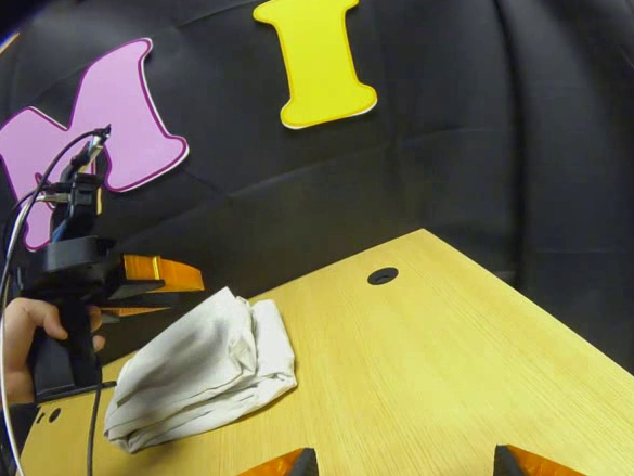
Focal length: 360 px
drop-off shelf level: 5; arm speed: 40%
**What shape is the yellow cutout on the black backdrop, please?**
A capital letter I

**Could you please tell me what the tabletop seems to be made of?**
Light-coloured wood or wood laminate

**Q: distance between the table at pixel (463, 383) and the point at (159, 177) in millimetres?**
586 millimeters

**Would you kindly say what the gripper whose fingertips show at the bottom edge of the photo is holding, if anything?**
It doesn't appear to be holding anything.

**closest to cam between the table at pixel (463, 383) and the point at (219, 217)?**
The table at pixel (463, 383)

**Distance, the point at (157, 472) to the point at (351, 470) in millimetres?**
298 millimeters

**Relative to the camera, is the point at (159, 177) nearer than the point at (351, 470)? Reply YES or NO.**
NO

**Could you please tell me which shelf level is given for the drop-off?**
Level 5

